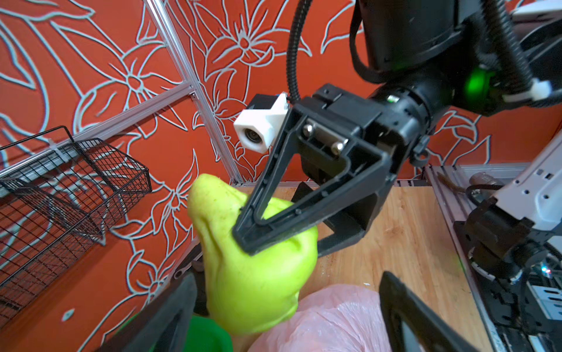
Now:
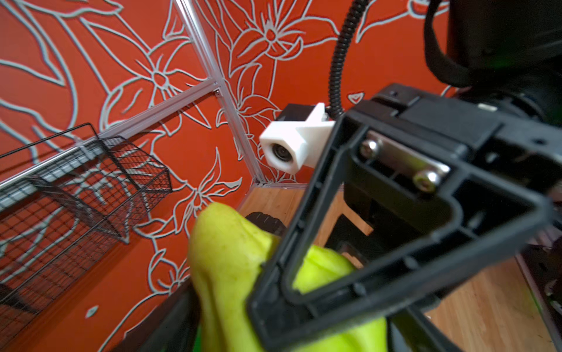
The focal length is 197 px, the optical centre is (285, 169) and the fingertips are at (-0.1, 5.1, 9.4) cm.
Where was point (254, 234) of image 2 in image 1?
[234, 192]
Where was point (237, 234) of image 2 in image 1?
[223, 192]
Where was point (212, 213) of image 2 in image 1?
[203, 180]
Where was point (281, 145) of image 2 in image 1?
[251, 130]
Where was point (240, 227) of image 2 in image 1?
[225, 188]
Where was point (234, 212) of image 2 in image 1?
[219, 179]
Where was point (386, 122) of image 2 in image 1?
[318, 112]
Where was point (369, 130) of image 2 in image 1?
[307, 118]
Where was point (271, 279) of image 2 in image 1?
[247, 215]
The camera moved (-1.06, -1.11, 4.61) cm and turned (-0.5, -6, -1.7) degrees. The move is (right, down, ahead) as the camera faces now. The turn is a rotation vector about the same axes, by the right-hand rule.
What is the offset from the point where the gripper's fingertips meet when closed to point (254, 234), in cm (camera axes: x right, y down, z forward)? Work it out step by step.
Match in image 1: (234, 192)
Lens distortion: small
Corrected for the turn = (234, 192) rotated by (0.5, 6, 1.7) degrees = (255, 189)
Shift in y = 189 − 234 = -45 px
Pixels from centre = 189 − 169 = 20 px
Depth = (focal length × move down − pixels from centre × move ahead) / shift = (197 × (-1.11) − 20 × 4.61) / (-45) = (-218.67 − 92.2) / (-45) = -310.87 / (-45) = 6.9 cm
Right of the camera ≈ -1.1 cm
Down from the camera ≈ 2.1 cm
Offset = (right, down, depth) − fingertips = (-1.1, 2.1, 6.9) − (-0.1, 5.1, 9.4) = (-1.0, -3.0, -2.5) cm
Between the fingers? no
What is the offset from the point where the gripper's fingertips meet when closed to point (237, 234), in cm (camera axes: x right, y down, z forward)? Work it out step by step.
Match in image 1: (223, 192)
Lens distortion: small
Corrected for the turn = (223, 192) rotated by (0.5, 6, 1.7) degrees = (244, 188)
Shift in y = 188 − 234 = -46 px
Pixels from centre = 188 − 169 = 19 px
Depth = (focal length × move down − pixels from centre × move ahead) / shift = (197 × (-1.11) − 19 × 4.61) / (-46) = (-218.67 − 87.59) / (-46) = -306.26 / (-46) = 6.7 cm
Right of the camera = (x − centre x) × depth / focal length = (237 − 285) × 6.7 / 197 = -1.6 cm
Down from the camera = (y − centre y) × depth / focal length = (234 − 169) × 6.7 / 197 = 2.2 cm
Offset = (right, down, depth) − fingertips = (-1.6, 2.2, 6.7) − (-0.1, 5.1, 9.4) = (-1.5, -2.9, -2.7) cm
Between the fingers? no
